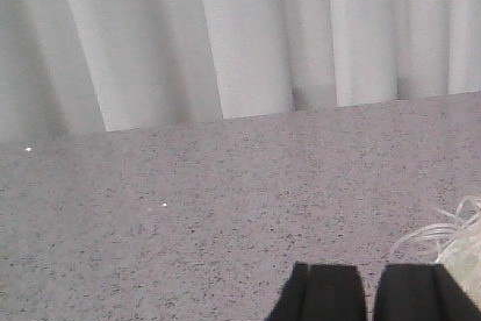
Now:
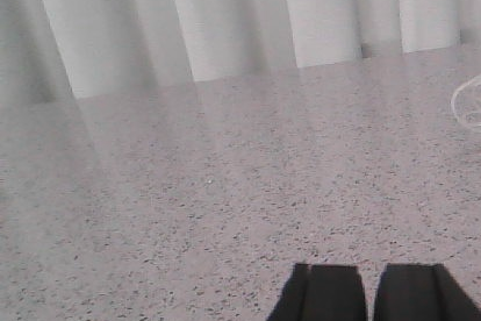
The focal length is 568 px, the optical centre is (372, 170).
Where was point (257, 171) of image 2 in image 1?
[174, 304]
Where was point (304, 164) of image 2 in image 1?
[228, 296]
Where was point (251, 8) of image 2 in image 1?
[171, 48]
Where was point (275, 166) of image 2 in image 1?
[196, 297]
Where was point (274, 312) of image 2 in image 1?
on the gripper
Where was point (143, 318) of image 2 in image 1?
out of view
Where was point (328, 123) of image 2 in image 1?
[255, 223]
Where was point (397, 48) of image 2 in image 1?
[332, 94]
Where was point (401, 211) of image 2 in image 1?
out of view
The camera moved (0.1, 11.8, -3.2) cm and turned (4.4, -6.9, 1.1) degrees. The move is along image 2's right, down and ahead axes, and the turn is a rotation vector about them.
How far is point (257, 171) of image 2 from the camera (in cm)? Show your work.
Match in image 1: (174, 304)
Lens distortion: small
Corrected for the turn = (174, 304) rotated by (-4.4, 6.9, -1.1) degrees = (248, 349)
Parallax in y = 349 − 171 = 178 px
Pixels from centre = 349 − 170 = 179 px
Depth = (focal length × move down − pixels from centre × move ahead) / parallax = (568 × 11.8 − 179 × (-3.2)) / 178 = (6702.4 − (-572.8)) / 178 = 7275.2 / 178 = 40.9 cm
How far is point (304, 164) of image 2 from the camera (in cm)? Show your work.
Match in image 1: (228, 296)
Lens distortion: small
Corrected for the turn = (228, 296) rotated by (-4.4, 6.9, -1.1) degrees = (300, 341)
Parallax in y = 341 − 164 = 177 px
Pixels from centre = 341 − 170 = 171 px
Depth = (focal length × move down − pixels from centre × move ahead) / parallax = (568 × 11.8 − 171 × (-3.2)) / 177 = (6702.4 − (-547.2)) / 177 = 7249.6 / 177 = 41.0 cm
